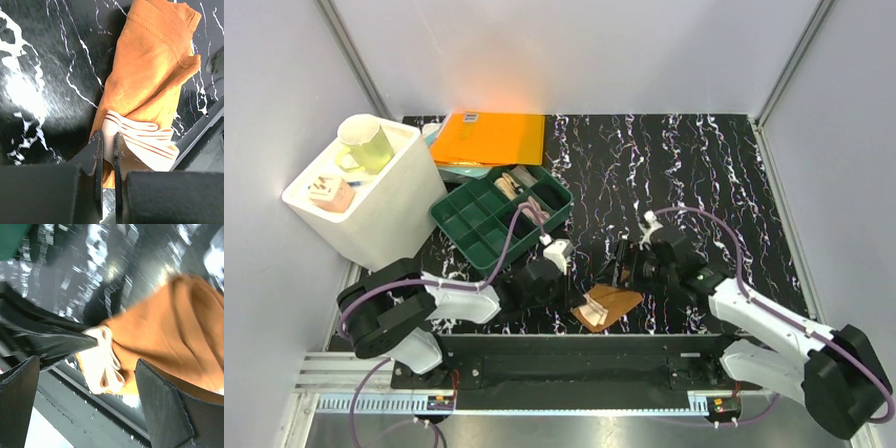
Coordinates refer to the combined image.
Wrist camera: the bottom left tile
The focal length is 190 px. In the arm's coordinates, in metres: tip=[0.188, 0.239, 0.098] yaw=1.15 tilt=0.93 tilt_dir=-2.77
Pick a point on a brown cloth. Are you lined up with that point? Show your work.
Brown cloth: pixel (173, 330)
Spot straight below the gripper: (132, 342)
Offset right in the picture ≈ 0.041 m
Offset up in the picture ≈ 0.019 m
Picture right, in the arm's axes = (cos(yaw), sin(yaw)) = (cos(1.15), sin(1.15)) = (0.408, 0.913)
Picture up, in the arm's axes = (-sin(yaw), cos(yaw)) = (-0.913, 0.408)
Move = offset right × picture right + offset up × picture up = 0.041 × (0.408, 0.913) + 0.019 × (-0.913, 0.408) = (-0.001, 0.045) m
Target = tip + move = (0.188, 0.239) + (-0.001, 0.045) = (0.187, 0.284) m
Length of the move = √((-0.001)² + 0.045²) = 0.045 m
Lined up (within 0.02 m)? 0.045 ≥ 0.02, so no
